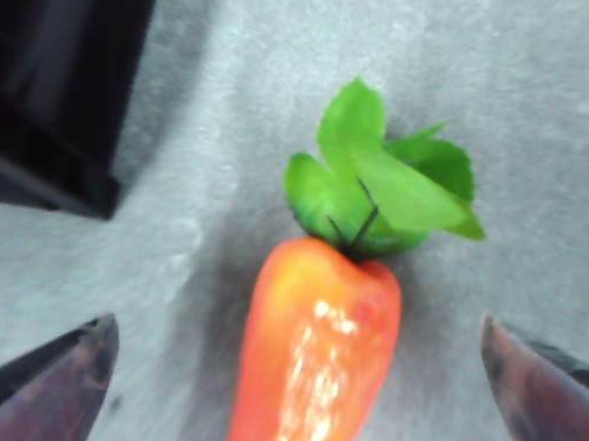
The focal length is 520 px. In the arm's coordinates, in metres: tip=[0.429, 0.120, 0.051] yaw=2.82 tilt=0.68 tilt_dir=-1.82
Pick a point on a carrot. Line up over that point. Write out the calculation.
Carrot: at (317, 369)
Where the gripper would land: (302, 327)
Offset right in the picture ≈ 0.003 m
Offset up in the picture ≈ -0.010 m
Picture right, in the arm's axes = (cos(yaw), sin(yaw)) = (cos(2.82), sin(2.82)) = (-0.949, 0.316)
Picture up, in the arm's axes = (-sin(yaw), cos(yaw)) = (-0.316, -0.949)
Move = offset right × picture right + offset up × picture up = 0.003 × (-0.949, 0.316) + (-0.010) × (-0.316, -0.949) = (0.000, 0.010) m
Goal = tip + move = (0.429, 0.120) + (0.000, 0.010) = (0.429, 0.130) m
Distance to move = √(0.000² + 0.010²) = 0.010 m
Lined up to begin with (within 0.02 m)? 0.010 < 0.02, so yes
